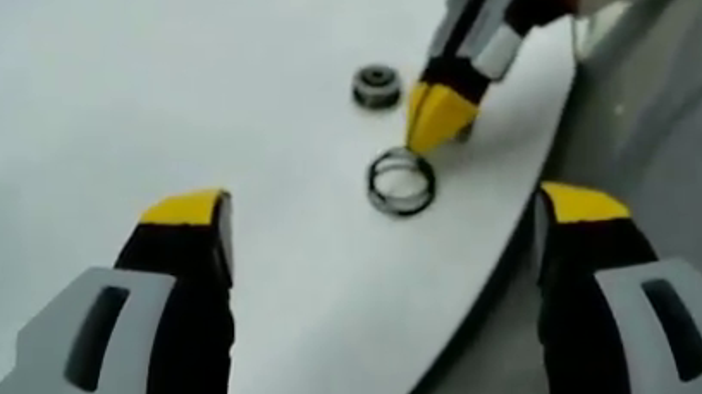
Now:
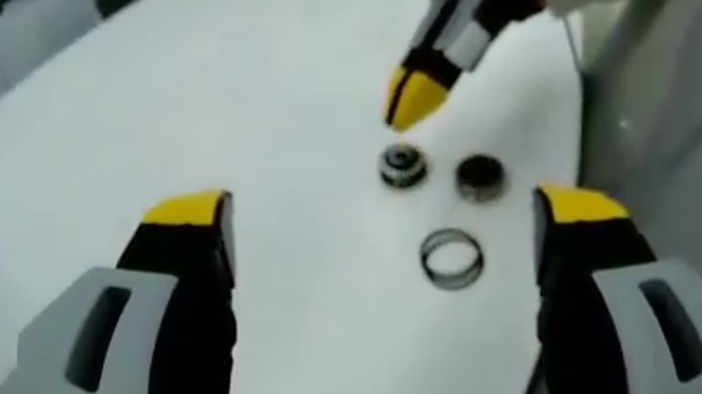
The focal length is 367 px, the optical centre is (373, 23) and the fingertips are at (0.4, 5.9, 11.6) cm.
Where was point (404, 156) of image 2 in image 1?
[381, 76]
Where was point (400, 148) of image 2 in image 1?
[377, 68]
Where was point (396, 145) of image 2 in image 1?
[375, 65]
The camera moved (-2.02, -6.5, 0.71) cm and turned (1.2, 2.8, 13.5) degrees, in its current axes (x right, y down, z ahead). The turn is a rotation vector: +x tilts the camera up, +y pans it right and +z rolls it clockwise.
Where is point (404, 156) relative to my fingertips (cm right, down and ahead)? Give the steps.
Match in image 1: (381, 76)
Lens distortion: too large to triangulate
Estimated depth ≈ 30.1 cm
Right of the camera ≈ 2.7 cm
Down from the camera ≈ 11.5 cm
From the fingertips = (right, down, depth) - fingertips = (2.7, 11.5, 30.1) - (0.4, 5.9, 11.6) = (2.3, 5.6, 18.5) cm
Between the fingers? no
